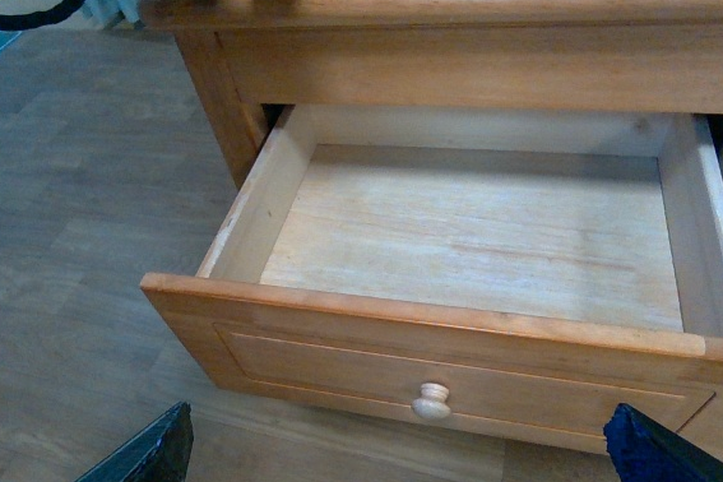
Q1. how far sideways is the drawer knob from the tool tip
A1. right by 0.041 m

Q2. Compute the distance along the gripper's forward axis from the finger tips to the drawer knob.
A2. 0.164 m

